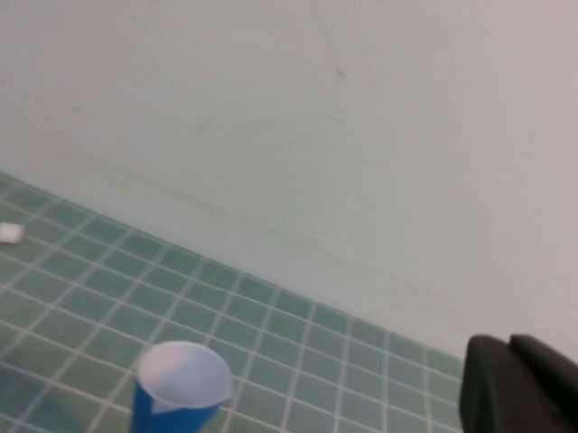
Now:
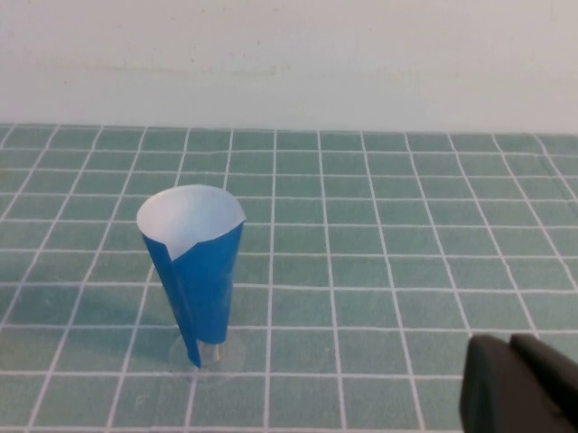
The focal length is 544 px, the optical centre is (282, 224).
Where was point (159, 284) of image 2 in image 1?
[122, 410]
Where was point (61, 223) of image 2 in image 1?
[57, 310]
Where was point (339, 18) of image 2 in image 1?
[369, 221]
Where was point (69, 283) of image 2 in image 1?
[38, 377]
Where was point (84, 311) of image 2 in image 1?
[43, 410]
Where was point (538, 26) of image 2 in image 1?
[537, 292]
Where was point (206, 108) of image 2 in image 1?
[226, 247]
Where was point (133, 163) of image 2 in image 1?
[143, 273]
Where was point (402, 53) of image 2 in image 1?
[413, 268]
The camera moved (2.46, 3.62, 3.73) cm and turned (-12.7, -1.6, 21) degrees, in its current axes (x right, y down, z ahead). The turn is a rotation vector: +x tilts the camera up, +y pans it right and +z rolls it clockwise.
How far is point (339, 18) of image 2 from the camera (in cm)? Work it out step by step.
Match in image 1: (369, 221)
Lens distortion: small
Without the rotation = (369, 221) rotated by (12.7, 1.6, -21) degrees = (358, 65)
Parallax in y = 65 − 18 = 47 px
Pixels from centre = 65 − 224 = -159 px
Depth = (focal length × move down − pixels from centre × move ahead) / parallax = (544 × 3.62 − (-159) × 3.73) / 47 = (1969.28 − (-593.07)) / 47 = 2562.35 / 47 = 54.5 cm
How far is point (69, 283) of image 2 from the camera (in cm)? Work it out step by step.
Match in image 1: (38, 377)
Lens distortion: small
Without the rotation = (38, 377) rotated by (12.7, 1.6, -21) degrees = (113, 323)
Parallax in x = 113 − 69 = 44 px
Pixels from centre = 113 − 282 = -169 px
Depth = (focal length × move right − pixels from centre × move ahead) / parallax = (544 × 2.46 − (-169) × 3.73) / 44 = (1338.24 − (-630.37)) / 44 = 1968.61 / 44 = 44.7 cm
